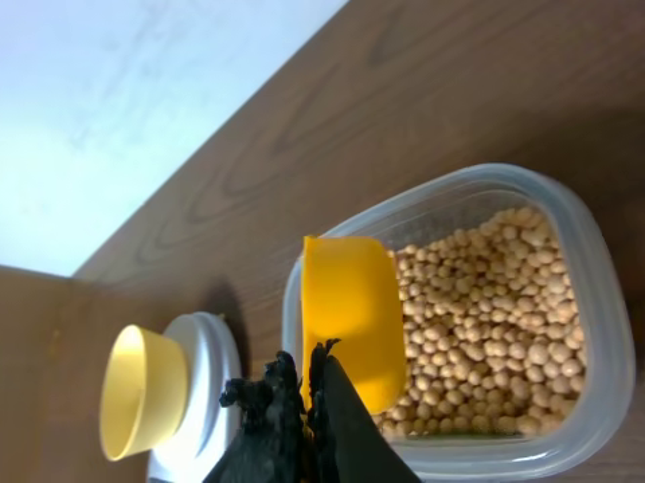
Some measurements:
Ranking the spot at (300, 188) and the spot at (460, 223) by distance from the camera, which comes out farther? Use a full sentence. Answer: Comparing the spot at (460, 223) and the spot at (300, 188), the more distant object is the spot at (300, 188).
The spot at (148, 158) — depth in centimeters? Roughly is fine. Use a full sentence. Answer: The picture puts the spot at (148, 158) at a depth of 63 cm.
Say the depth of the spot at (82, 146). Measure in centimeters. Roughly is fine. Use a full sentence. Answer: The camera sees the spot at (82, 146) at a depth of 60 cm.
Say whether the spot at (496, 22) is located less than 70 cm from the camera that shot this. Answer: Yes.
Assess if the spot at (265, 360) is at a larger distance from the camera than the spot at (31, 374). Answer: No.
What is the distance between the spot at (31, 374) and the spot at (148, 158), measured point to point in centimeters? Roughly is fine. Use a full sentence. Answer: The actual distance between the spot at (31, 374) and the spot at (148, 158) is close to 69 cm.
For the log: distance between the spot at (82, 146) and the spot at (460, 223) in centimeters? Roughly is fine. Use a full sentence. Answer: In the real scene, the spot at (82, 146) and the spot at (460, 223) are separated by 58 cm, point to point.
